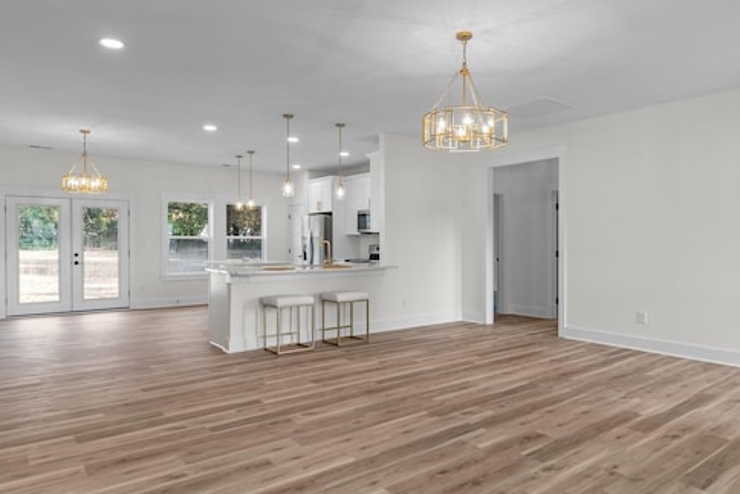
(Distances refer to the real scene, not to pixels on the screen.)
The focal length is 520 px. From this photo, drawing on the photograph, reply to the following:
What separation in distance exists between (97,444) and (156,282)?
729cm

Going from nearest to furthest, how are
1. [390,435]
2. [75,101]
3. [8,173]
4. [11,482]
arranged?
[11,482] < [390,435] < [75,101] < [8,173]

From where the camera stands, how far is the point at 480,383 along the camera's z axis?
14.8 ft

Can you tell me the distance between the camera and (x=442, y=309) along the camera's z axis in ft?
26.4

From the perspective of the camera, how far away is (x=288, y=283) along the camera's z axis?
258 inches

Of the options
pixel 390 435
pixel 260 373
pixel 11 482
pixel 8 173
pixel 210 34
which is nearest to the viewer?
pixel 11 482

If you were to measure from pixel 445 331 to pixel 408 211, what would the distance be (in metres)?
1.80

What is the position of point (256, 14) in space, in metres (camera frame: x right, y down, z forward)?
(-0.76, -1.56, 3.64)

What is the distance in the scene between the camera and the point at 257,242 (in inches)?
448

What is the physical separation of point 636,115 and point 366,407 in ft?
15.1

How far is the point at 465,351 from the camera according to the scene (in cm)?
588

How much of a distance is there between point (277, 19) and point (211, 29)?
1.79ft

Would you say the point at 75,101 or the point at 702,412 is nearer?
the point at 702,412

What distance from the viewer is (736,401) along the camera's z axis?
3.93m

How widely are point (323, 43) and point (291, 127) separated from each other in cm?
301

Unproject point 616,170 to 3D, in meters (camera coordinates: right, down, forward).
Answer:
(2.93, -0.90, 6.17)

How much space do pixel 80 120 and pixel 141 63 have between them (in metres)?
2.67

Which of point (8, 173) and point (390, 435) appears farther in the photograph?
point (8, 173)

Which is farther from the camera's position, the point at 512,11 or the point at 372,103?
the point at 372,103

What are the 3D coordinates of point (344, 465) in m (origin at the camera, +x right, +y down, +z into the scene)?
(-0.14, 1.22, 2.87)

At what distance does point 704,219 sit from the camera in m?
5.37

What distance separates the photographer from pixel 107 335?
278 inches

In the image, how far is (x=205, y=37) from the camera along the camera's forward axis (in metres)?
4.06
